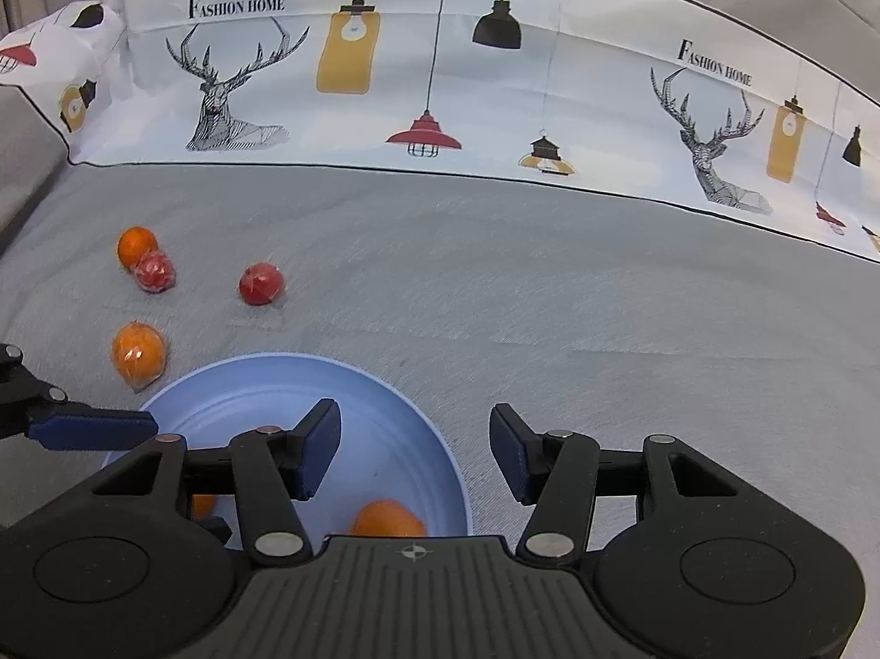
With the wrist camera held in place, toward which side should the red fruit at (260, 284) be moved to centre it horizontally in the image? -> right
Is the red fruit at (260, 284) too wide for the jaws at an opening of 1.8 cm? Yes or no? -> yes
With the camera as the reference point, is the orange fruit at (383, 520) closer or farther than the red fruit at (260, 284)? -> closer
Which way, up or down in the image, would the orange fruit at (383, 520) have to slide to end up at the red fruit at (260, 284)? -> up
